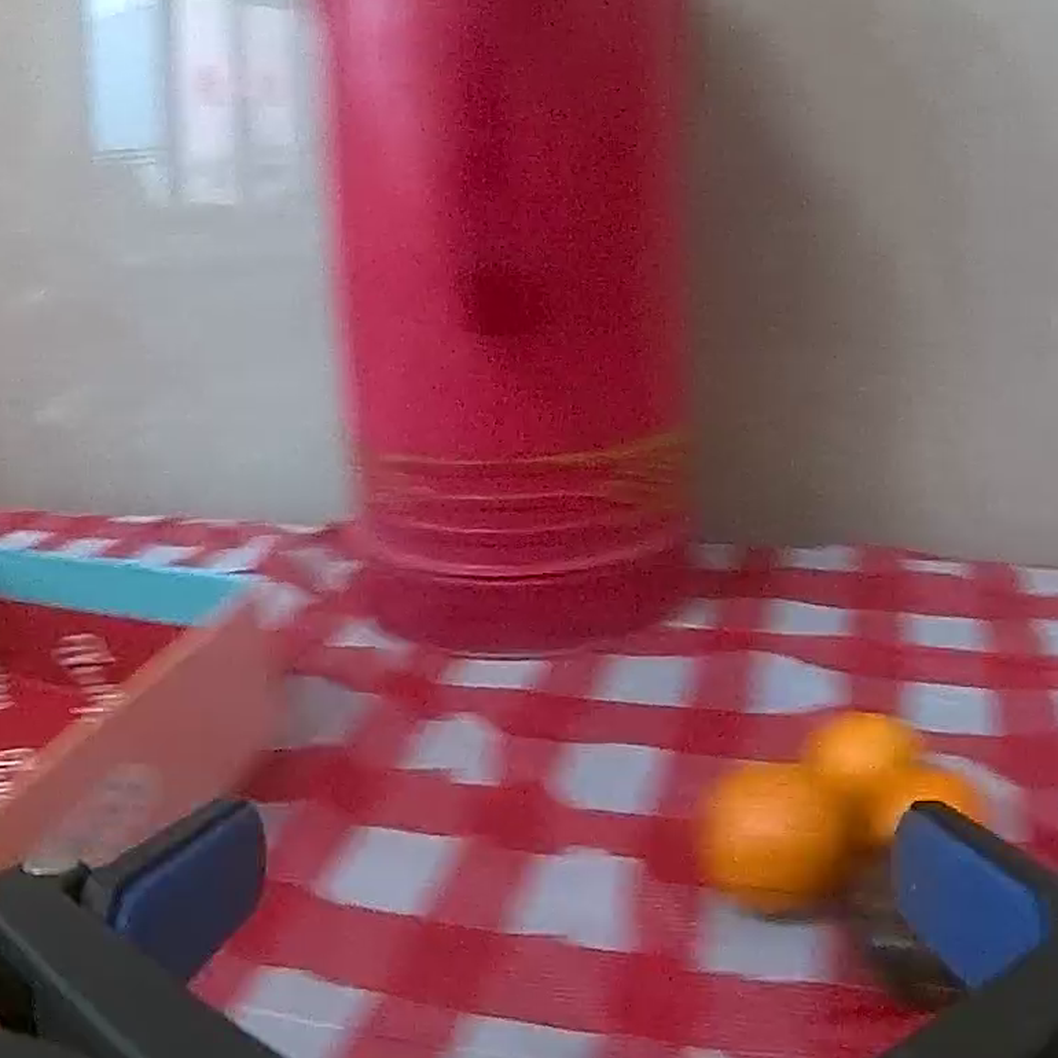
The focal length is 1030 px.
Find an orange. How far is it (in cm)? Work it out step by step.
Position in the image: (772, 829)
Endpoints: (700, 838), (847, 838)
Size in pixels = 847 - 700 = 147 px
Real size ≈ 3.6 cm
Depth = focal length × real size / size in pixels = 1030 × 3.6 / 147 = 25.2 cm
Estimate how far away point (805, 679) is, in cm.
35.6
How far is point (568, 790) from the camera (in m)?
0.302
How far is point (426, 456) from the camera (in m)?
0.367
